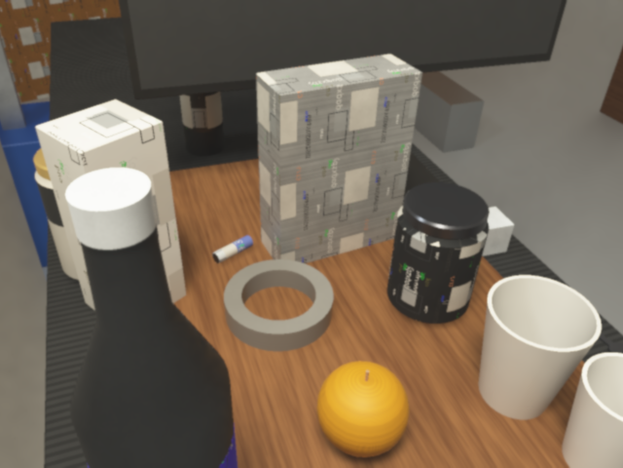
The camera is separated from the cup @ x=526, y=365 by forty-four centimetres.
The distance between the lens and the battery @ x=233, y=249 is sixty-five centimetres.
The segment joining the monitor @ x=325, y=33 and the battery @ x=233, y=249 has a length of twenty-eight centimetres.
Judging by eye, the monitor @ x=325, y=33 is sixty-seven centimetres from the camera.
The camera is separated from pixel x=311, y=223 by sixty-two centimetres.
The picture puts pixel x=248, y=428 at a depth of forty-seven centimetres.
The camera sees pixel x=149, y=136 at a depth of forty-eight centimetres.
